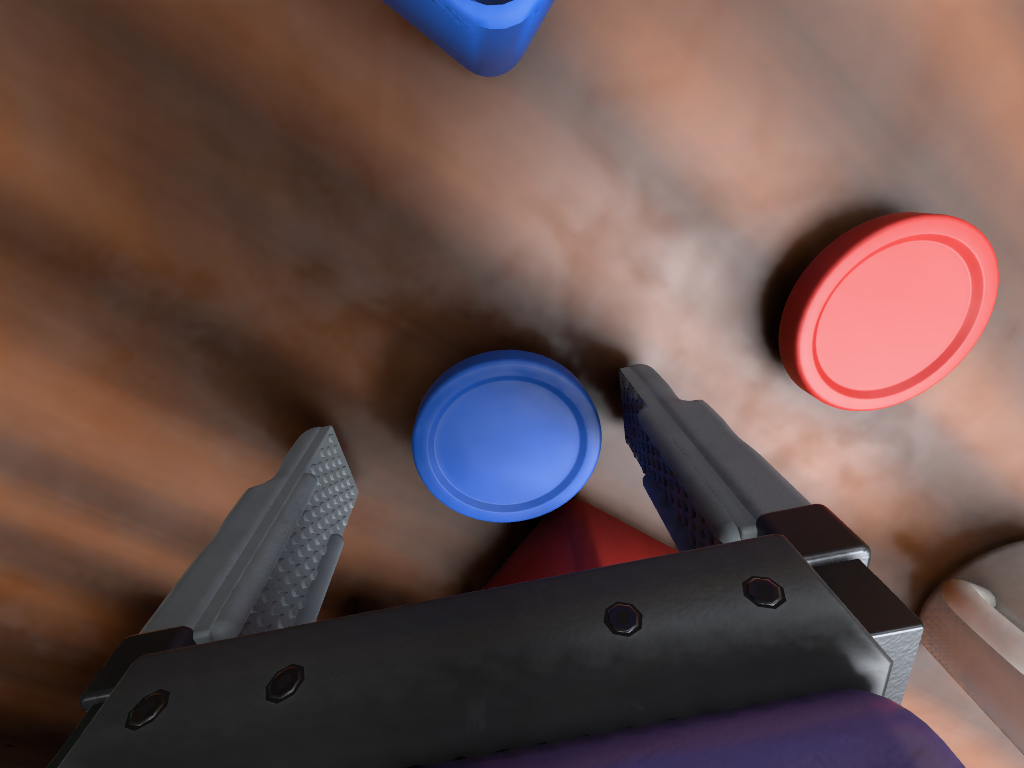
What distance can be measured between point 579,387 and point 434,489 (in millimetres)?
57

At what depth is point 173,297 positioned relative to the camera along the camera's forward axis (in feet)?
0.436

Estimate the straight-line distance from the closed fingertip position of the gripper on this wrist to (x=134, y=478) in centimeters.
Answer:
12.3

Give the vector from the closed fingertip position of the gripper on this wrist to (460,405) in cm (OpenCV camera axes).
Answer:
(-0.6, -1.0, -1.6)

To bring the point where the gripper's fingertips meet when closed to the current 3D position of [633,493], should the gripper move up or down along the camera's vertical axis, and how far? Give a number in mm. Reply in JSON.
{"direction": "down", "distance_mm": 26}

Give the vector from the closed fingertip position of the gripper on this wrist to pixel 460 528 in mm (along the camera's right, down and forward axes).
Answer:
(-11, 40, 24)

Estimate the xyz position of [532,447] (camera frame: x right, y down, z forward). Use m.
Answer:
(0.007, 0.020, 0.144)

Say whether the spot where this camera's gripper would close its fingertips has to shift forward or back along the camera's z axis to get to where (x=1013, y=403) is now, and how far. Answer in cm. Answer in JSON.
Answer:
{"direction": "forward", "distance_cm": 1.8}

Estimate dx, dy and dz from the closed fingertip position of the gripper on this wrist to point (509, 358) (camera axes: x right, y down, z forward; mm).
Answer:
(9, -24, -22)

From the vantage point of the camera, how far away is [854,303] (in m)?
0.132

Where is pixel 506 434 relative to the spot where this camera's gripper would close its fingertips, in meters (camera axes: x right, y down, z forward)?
(0.008, 0.000, -0.011)

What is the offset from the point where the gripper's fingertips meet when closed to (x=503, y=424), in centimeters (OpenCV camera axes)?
(0.7, -0.4, -1.2)

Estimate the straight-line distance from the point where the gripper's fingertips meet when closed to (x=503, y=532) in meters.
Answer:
0.051

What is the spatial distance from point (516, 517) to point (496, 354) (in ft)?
0.190

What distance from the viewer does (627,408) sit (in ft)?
0.464

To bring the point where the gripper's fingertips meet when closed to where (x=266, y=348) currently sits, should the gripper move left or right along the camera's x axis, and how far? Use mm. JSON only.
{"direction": "left", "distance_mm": 67}

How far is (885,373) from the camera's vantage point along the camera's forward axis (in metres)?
0.142

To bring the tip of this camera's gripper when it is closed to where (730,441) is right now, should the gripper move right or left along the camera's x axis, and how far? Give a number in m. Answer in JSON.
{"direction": "right", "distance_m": 0.058}

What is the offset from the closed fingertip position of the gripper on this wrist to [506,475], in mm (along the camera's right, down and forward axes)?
(8, 14, -4)

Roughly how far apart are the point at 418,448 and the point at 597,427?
0.184ft
